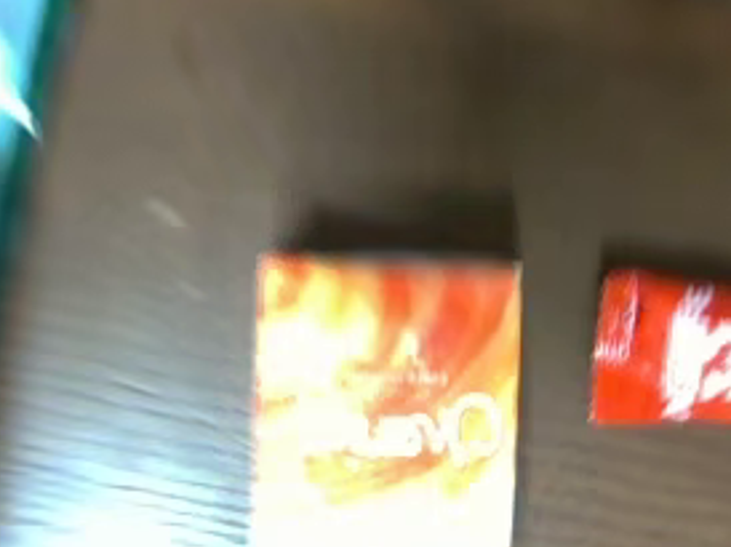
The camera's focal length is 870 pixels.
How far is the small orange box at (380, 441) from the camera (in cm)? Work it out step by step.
True size ≈ 5.1 cm
Edges: (258, 438), (514, 446)
Apparent size = √((514 - 258)² + (446 - 438)²) = 256 px
Distance = focal length · true size / apparent size = 870 · 5.1 / 256 = 17.3 cm
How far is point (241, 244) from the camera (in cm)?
19.4
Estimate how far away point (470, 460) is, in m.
0.17
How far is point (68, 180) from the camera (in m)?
0.19
